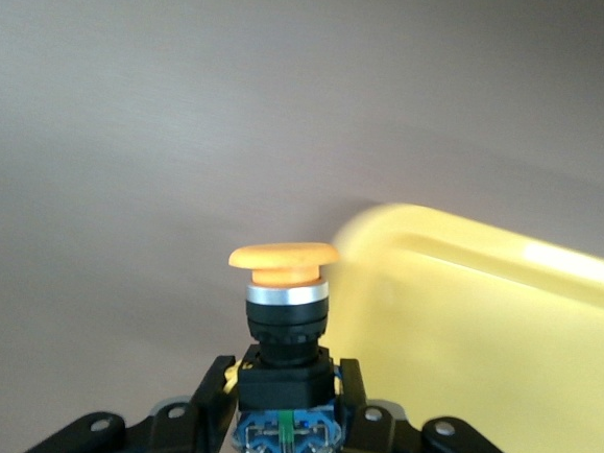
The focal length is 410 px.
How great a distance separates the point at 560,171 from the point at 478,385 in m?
0.130

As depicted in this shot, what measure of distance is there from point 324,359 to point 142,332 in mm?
144

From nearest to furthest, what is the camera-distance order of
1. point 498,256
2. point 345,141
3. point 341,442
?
point 341,442, point 498,256, point 345,141

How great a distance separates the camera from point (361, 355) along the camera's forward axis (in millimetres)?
231

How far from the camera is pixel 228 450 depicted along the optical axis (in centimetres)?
23.8

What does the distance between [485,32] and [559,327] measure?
0.562 ft

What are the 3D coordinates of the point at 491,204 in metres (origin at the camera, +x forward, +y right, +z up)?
(0.223, 0.107, 0.013)

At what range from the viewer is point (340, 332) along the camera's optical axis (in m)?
0.226

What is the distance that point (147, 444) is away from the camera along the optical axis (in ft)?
0.357

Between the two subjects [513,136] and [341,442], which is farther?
[513,136]

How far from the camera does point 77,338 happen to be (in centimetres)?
24.2

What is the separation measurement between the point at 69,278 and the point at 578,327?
29.7 cm

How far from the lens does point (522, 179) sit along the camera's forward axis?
22.2 cm

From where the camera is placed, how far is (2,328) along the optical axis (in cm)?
24.5

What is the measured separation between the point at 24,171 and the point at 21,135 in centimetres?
2.1

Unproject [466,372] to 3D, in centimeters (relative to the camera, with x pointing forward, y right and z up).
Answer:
(22.7, 9.5, -8.4)

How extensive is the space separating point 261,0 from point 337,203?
12.2cm

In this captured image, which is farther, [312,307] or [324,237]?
[324,237]

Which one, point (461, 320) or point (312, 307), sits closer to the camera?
point (312, 307)

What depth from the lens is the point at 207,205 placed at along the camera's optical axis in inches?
9.26

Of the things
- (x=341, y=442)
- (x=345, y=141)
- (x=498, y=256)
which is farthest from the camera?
(x=345, y=141)

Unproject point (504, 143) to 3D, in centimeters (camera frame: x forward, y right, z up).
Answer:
(22.2, 11.3, 4.6)

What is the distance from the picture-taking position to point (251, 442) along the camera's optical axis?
0.435ft
